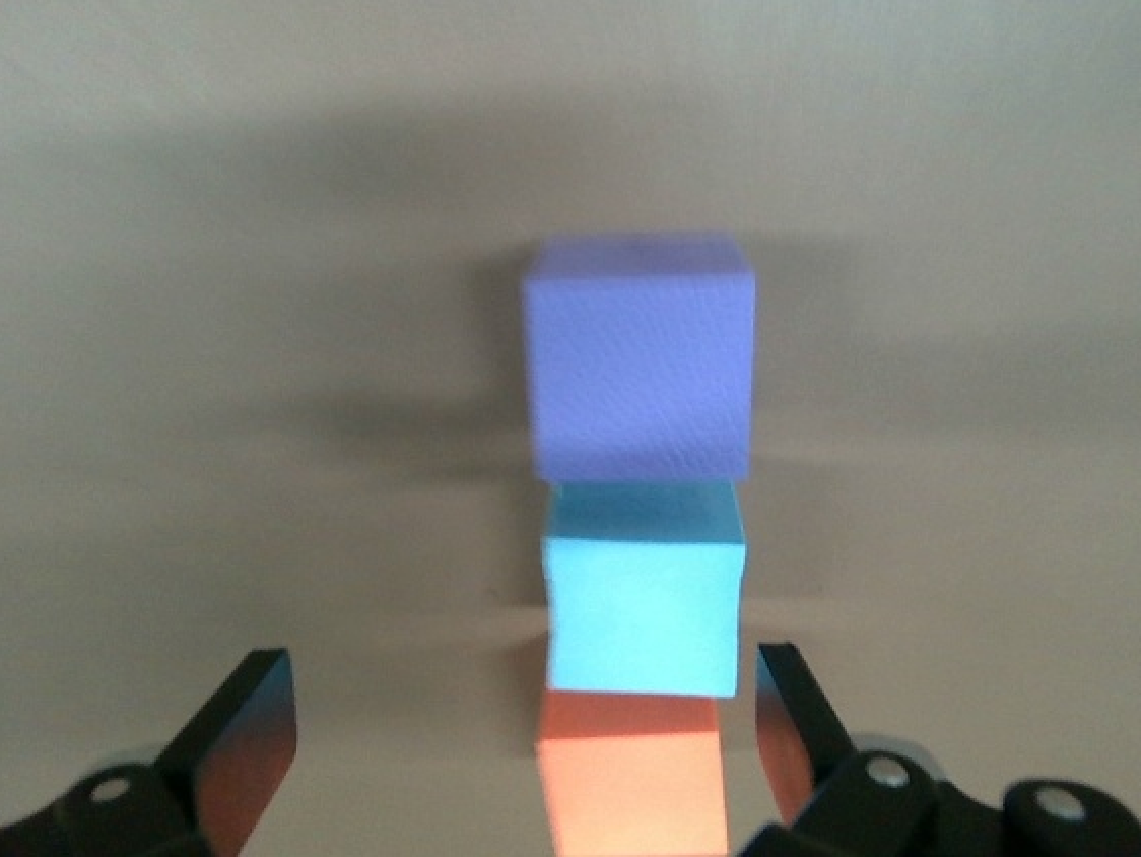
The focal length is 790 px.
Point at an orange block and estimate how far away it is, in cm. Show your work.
Location: (628, 764)
Edges: (541, 773), (721, 773)
Size in pixels = 721 - 541 = 180 px
Physical size ≈ 6.5 cm
Distance from the camera = focal length · physical size / size in pixels = 790 · 6.5 / 180 = 28.5 cm
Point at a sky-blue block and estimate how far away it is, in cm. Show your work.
Location: (642, 557)
Edges: (549, 588), (740, 588)
Size in pixels = 740 - 549 = 191 px
Physical size ≈ 5.6 cm
Distance from the camera = focal length · physical size / size in pixels = 790 · 5.6 / 191 = 23.2 cm
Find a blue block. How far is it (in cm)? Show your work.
Location: (638, 317)
Edges: (529, 359), (753, 356)
Size in pixels = √((753 - 529)² + (359 - 356)²) = 224 px
Physical size ≈ 6.3 cm
Distance from the camera = focal length · physical size / size in pixels = 790 · 6.3 / 224 = 22.2 cm
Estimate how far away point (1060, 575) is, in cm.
30.8
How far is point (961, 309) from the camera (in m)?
0.272
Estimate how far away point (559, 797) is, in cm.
28.7
